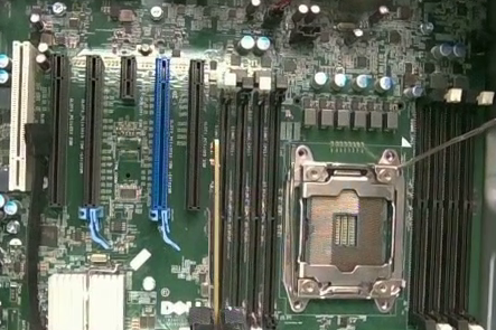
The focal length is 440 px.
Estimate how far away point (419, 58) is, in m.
0.277
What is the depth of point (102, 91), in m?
0.266
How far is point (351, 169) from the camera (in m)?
0.272
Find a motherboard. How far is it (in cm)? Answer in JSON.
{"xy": [123, 192], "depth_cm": 26.7}
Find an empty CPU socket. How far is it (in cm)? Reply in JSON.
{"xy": [342, 233], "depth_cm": 27.4}
